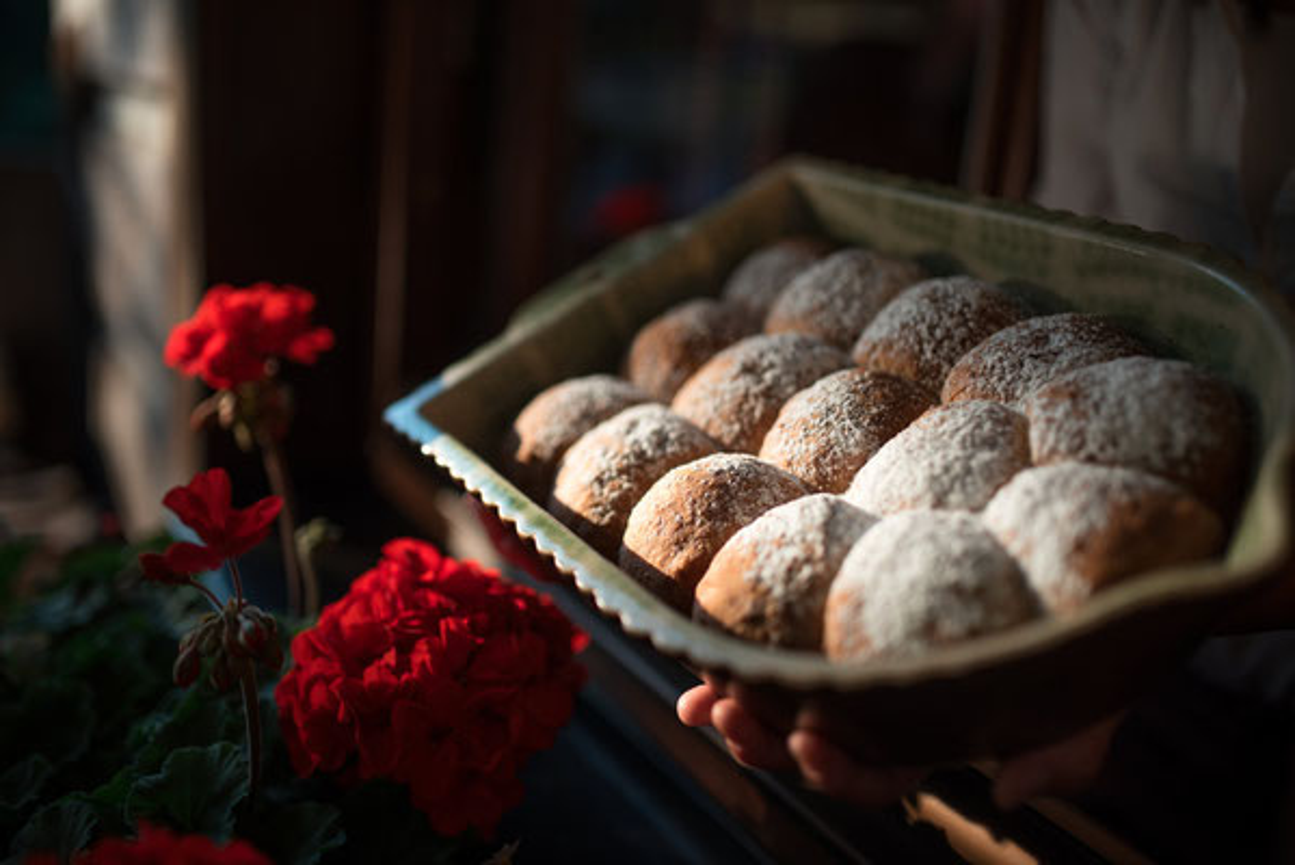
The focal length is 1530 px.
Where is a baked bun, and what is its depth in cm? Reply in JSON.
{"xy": [1097, 528], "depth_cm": 39.1}
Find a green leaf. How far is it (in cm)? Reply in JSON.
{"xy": [193, 790], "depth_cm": 45.9}
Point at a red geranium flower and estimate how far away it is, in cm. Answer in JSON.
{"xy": [431, 684], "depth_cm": 46.8}
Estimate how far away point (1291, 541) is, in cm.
35.5
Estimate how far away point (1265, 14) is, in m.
0.56
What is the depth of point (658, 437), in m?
0.51
